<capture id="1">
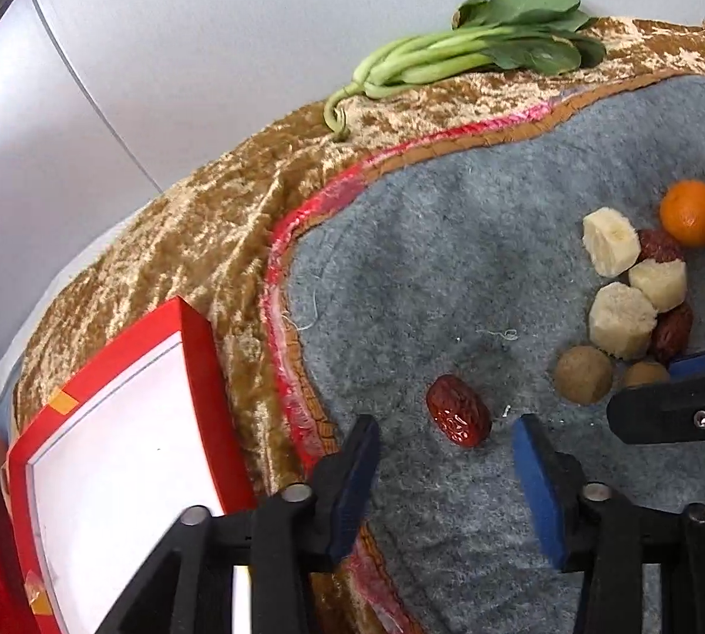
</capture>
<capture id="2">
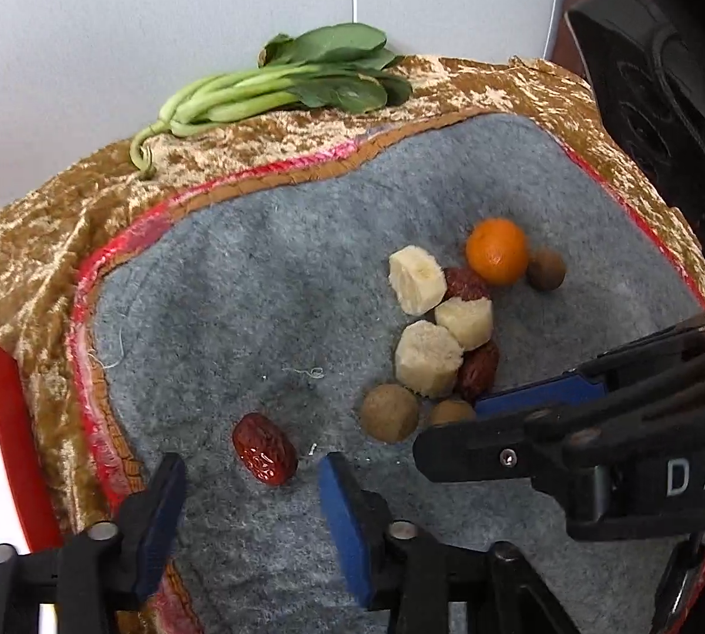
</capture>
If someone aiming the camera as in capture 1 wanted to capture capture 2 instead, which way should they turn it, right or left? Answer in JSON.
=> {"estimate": "right"}
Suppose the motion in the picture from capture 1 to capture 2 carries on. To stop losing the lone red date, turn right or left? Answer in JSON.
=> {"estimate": "left"}
